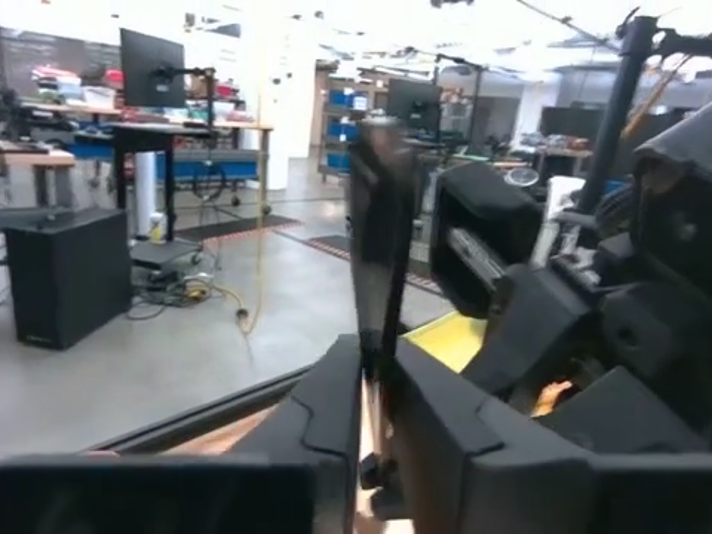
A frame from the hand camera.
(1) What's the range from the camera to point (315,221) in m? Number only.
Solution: 5.15
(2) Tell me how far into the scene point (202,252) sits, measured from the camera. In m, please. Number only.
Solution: 3.63
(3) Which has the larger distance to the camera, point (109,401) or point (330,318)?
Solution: point (330,318)
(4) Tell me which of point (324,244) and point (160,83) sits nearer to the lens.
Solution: point (160,83)
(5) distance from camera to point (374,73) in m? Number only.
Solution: 5.57
